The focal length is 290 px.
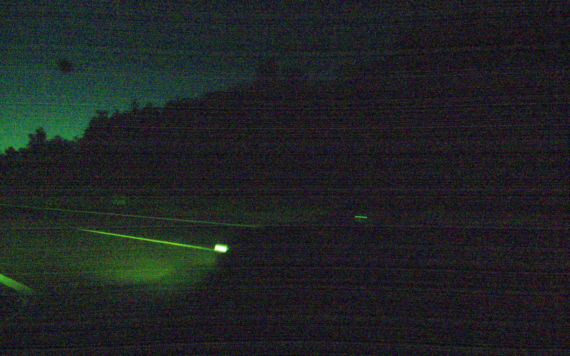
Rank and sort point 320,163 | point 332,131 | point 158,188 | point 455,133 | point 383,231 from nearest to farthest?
1. point 383,231
2. point 455,133
3. point 320,163
4. point 332,131
5. point 158,188

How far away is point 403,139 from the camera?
64.2 feet

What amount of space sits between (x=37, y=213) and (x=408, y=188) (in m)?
21.4

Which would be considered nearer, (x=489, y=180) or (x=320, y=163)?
(x=489, y=180)

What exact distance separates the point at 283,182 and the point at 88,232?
11.9 meters

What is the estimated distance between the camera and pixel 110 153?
37327 mm

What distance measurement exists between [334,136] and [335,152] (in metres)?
2.20

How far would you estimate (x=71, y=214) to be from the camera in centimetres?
1642

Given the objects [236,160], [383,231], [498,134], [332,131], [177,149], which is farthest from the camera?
[177,149]

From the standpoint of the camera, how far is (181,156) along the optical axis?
3050cm

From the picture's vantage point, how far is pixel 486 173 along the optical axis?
46.2ft

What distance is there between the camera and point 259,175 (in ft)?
71.1

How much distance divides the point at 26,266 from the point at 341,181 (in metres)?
14.9

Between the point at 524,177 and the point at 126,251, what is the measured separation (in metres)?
16.2

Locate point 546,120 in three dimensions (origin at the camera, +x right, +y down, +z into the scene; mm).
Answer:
(13493, -3131, 15061)

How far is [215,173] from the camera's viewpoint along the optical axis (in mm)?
24300

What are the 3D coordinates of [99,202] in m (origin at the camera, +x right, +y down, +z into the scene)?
(-15.95, 1.60, 25.02)

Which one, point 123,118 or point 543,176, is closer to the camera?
point 543,176

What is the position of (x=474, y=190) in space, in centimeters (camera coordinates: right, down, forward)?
(893, 33, 1376)

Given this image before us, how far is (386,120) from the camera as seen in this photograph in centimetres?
3306

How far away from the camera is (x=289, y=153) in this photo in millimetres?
20317

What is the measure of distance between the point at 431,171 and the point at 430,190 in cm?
140

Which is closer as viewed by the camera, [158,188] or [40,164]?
[158,188]
